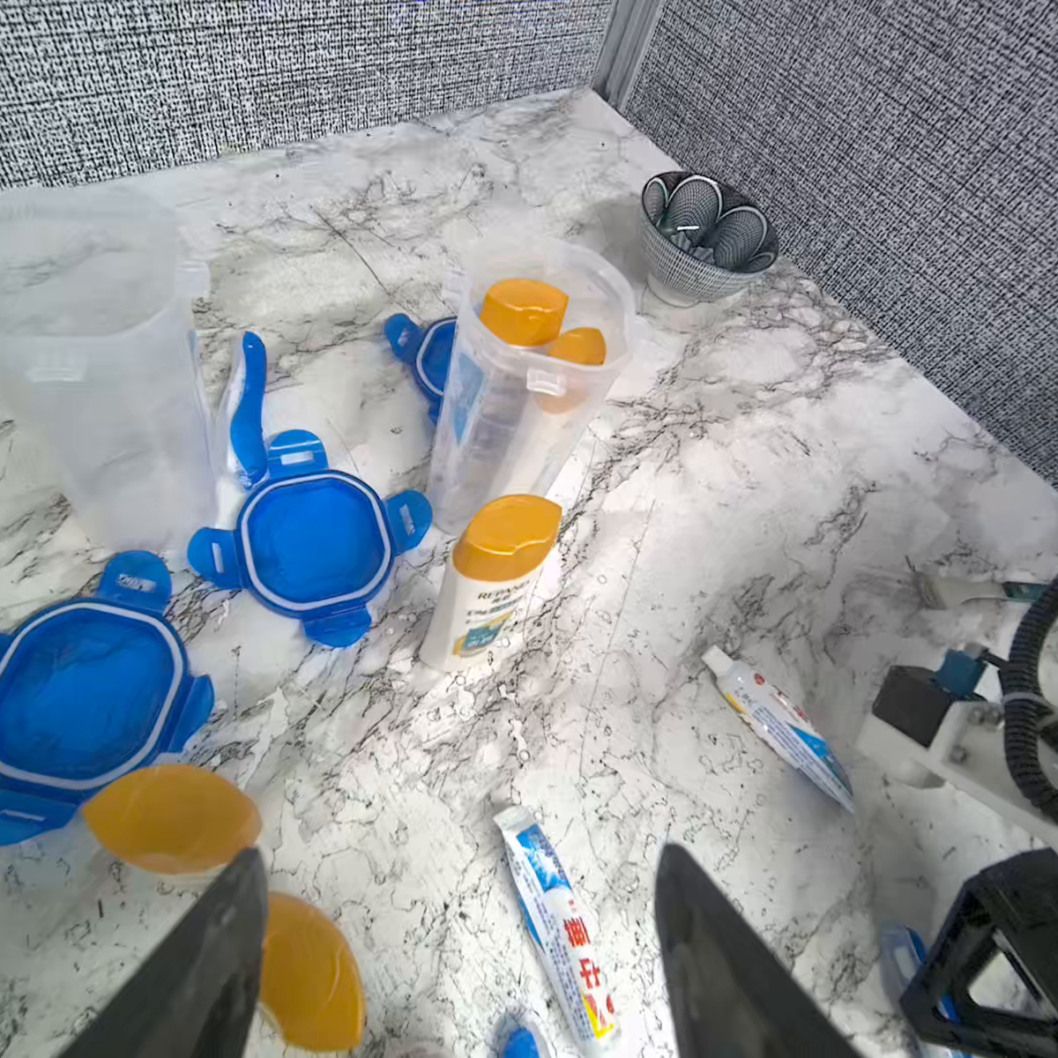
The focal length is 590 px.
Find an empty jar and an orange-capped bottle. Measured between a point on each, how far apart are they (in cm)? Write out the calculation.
Empty jar: at (79, 368), depth ~ 19.1 cm
Orange-capped bottle: at (525, 310), depth ~ 26.5 cm
Gap in the image plane ~ 16.0 cm
Depth gap = 26.5 - 19.1 = 7.4 cm
Distance = sqrt(gap in the image plane**2 + depth gap**2) = sqrt(16.0**2 + 7.4**2) = 17.6 cm
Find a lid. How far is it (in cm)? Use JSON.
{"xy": [79, 698], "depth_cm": 26.1}
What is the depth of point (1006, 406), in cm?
54.3
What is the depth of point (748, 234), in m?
0.476
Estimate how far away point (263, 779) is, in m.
0.262
